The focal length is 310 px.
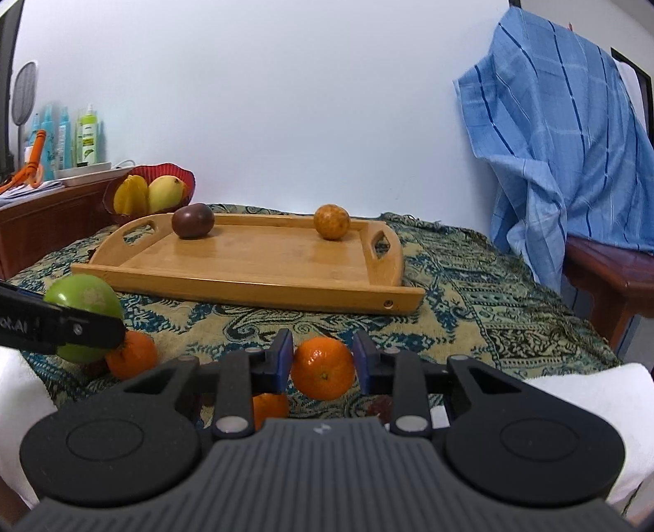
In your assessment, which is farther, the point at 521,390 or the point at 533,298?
the point at 533,298

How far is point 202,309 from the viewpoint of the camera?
0.262 meters

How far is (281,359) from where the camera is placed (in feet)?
0.350

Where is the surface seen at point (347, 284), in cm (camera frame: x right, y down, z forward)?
(1.7, 1.6, 26.1)

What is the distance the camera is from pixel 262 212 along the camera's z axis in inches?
22.32

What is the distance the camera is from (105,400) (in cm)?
5.5

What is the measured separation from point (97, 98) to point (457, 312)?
112.8cm

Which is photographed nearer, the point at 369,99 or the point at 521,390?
the point at 521,390

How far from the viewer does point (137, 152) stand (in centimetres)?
74.7

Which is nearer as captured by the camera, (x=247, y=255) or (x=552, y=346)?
(x=552, y=346)

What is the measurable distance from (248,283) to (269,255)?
0.377ft

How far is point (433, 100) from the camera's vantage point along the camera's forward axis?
662 millimetres

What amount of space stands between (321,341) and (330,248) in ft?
0.867

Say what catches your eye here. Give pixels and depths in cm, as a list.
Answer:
- apple (82,295): 13.4 cm
- orange tangerine (323,368): 13.3 cm

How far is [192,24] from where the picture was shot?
1.993ft

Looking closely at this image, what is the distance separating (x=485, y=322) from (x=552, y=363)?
80mm

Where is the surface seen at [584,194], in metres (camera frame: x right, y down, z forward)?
(0.642, -0.175, 0.551)

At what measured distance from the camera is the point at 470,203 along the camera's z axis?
0.748 m
